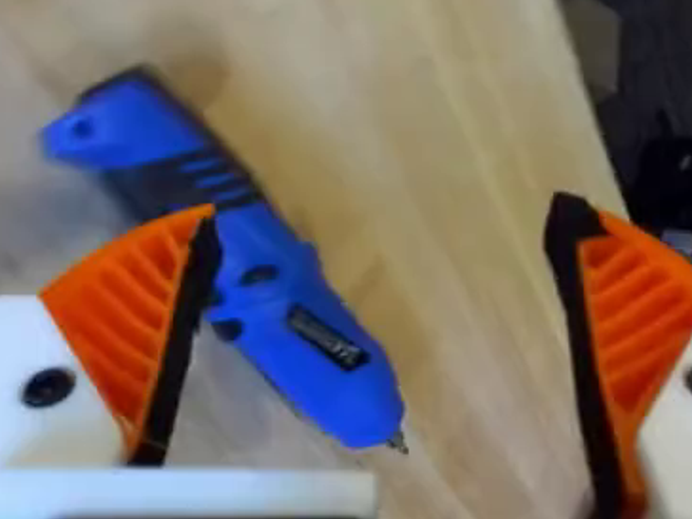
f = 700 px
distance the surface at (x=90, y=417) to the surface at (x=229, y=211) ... 6.1in
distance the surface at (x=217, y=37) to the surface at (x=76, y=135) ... 3.4in
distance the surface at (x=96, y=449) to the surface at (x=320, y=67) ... 10.1in
